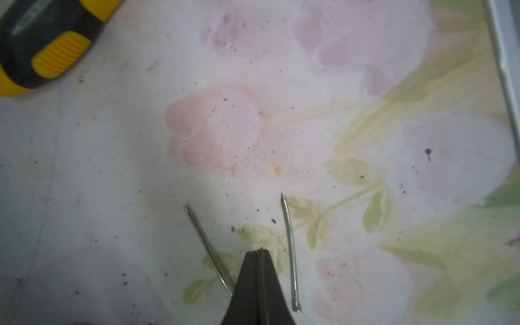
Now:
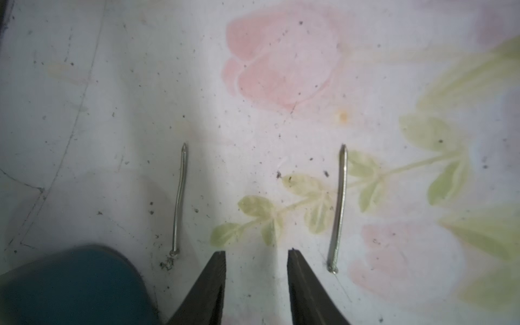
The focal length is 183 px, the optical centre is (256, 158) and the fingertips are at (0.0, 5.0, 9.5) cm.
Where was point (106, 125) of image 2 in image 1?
[72, 210]
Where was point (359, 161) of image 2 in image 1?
[299, 205]
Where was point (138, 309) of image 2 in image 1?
out of view
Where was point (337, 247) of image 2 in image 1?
[295, 285]
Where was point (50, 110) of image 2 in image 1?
[20, 205]
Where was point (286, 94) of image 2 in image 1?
[225, 159]
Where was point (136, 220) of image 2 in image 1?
[112, 293]
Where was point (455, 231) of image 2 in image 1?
[395, 252]
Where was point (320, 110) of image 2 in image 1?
[256, 167]
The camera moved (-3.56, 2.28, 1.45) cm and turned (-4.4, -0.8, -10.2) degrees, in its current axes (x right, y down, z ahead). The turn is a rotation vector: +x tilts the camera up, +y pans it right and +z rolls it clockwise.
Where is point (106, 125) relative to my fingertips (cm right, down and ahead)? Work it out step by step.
Same point in image 1: (72, 210)
Lens distortion: small, but non-square pixels can throw off triangulation
Depth ≈ 12.6 cm
Right of the camera ≈ -10.4 cm
Down from the camera ≈ -2.1 cm
From the fingertips = (right, down, depth) − fingertips = (-10.4, -2.1, 12.6) − (0.0, 5.0, 9.5) = (-10.4, -7.1, 3.1) cm
Is that point where the fingertips would close? no
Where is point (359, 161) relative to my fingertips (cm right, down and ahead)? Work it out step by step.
Same point in image 1: (299, 205)
Lens distortion: small
Corrected for the turn = (299, 205) rotated by (4.4, 0.8, 10.2) degrees = (293, 197)
Disparity in x = 293 − 359 = -66 px
Pixels from centre = 293 − 256 = 37 px
Depth = (focal length × move right − pixels from centre × move ahead) / disparity = (183 × (-3.56) − 37 × 1.45) / (-66) = (-651.48 − 53.65) / (-66) = -705.13 / (-66) = 10.7 cm
Right of the camera = (x − centre x) × depth / focal length = (359 − 256) × 10.7 / 183 = 6.0 cm
Down from the camera = (y − centre y) × depth / focal length = (161 − 158) × 10.7 / 183 = 0.2 cm
From the fingertips = (right, down, depth) − fingertips = (6.0, 0.2, 10.7) − (0.0, 5.0, 9.5) = (6.0, -4.8, 1.2) cm
Is that point where the fingertips would close? no
